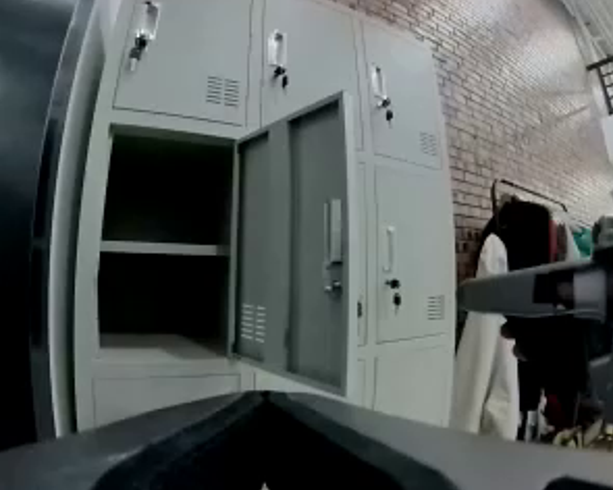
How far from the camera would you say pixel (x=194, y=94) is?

545 mm, roughly.

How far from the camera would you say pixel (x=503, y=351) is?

1109 mm, roughly.

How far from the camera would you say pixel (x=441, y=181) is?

855 mm, roughly.

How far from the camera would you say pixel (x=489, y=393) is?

1103 mm, roughly.

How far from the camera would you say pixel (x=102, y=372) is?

425 mm, roughly.

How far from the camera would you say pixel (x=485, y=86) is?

1954 mm, roughly.

